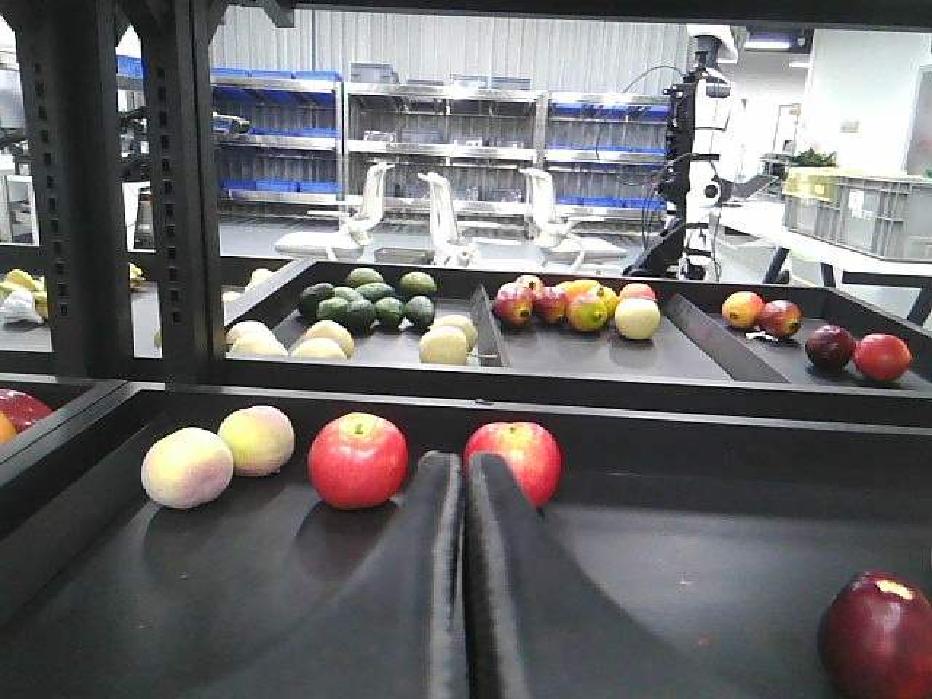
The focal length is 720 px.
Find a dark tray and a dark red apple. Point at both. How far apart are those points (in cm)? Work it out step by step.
Dark tray: at (701, 367), depth ≈ 121.3 cm
Dark red apple: at (830, 345), depth ≈ 119.1 cm
Difference across the image ≈ 20.7 cm
Depth difference = 121.3 - 119.1 = 2.2 cm
Distance = √(difference across the image² + depth difference²) = √(20.7² + 2.2²) = 20.8 cm
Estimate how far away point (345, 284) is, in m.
1.547
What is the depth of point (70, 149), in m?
0.807
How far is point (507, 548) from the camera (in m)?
0.086
